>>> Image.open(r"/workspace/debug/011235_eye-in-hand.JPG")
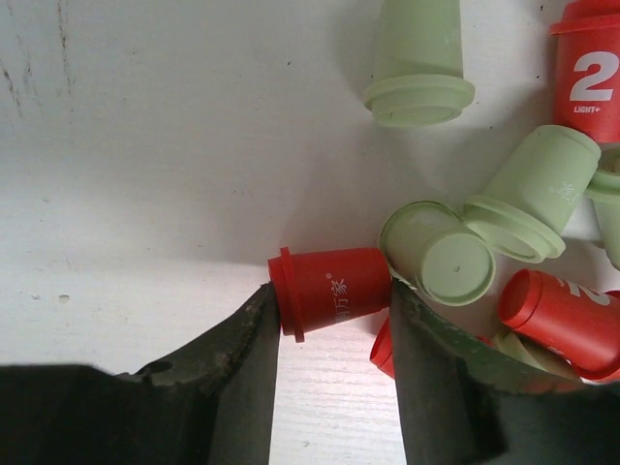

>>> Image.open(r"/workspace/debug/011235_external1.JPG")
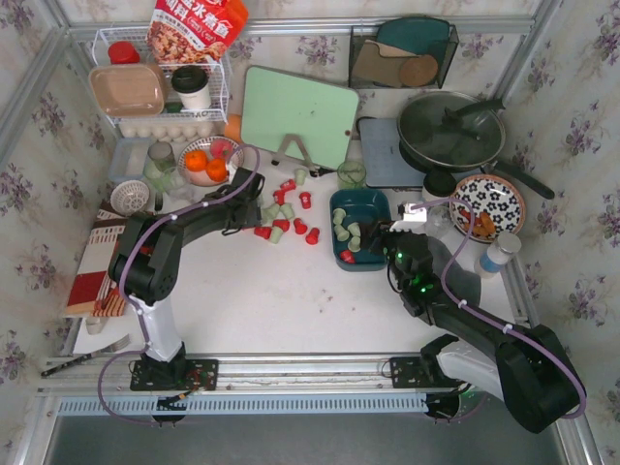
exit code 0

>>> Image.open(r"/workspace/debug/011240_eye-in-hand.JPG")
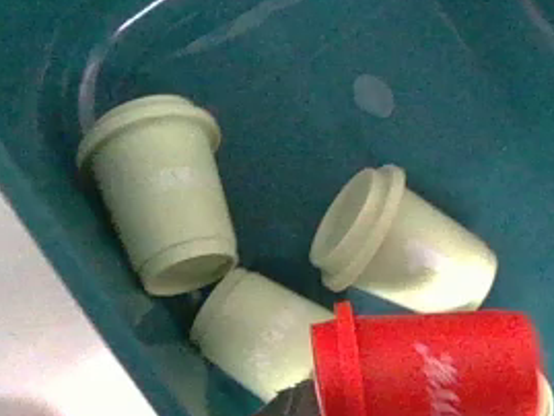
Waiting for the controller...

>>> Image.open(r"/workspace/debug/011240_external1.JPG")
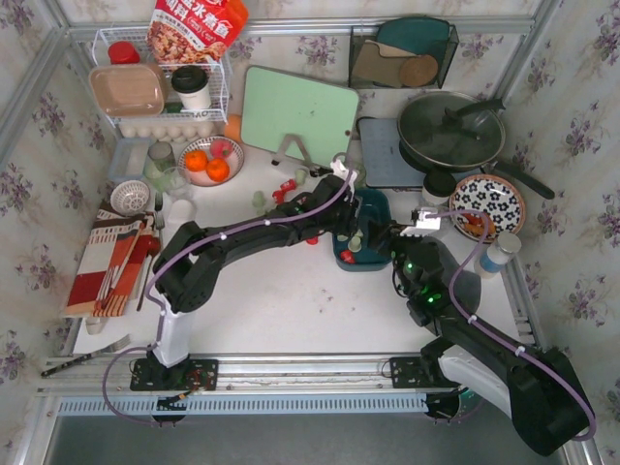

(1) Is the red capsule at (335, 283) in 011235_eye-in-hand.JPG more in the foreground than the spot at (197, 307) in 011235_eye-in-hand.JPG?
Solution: yes
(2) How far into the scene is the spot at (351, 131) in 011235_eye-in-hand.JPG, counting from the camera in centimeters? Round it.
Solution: 15 cm
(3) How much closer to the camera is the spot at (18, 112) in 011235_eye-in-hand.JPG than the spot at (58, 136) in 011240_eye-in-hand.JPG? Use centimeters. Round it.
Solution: 6 cm
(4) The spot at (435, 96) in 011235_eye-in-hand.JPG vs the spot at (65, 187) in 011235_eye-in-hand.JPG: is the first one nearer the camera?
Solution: yes
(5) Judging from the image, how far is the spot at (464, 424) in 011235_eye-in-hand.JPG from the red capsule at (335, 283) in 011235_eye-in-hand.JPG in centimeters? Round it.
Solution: 7 cm
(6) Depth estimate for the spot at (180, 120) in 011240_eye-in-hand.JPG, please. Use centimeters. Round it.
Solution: 21 cm
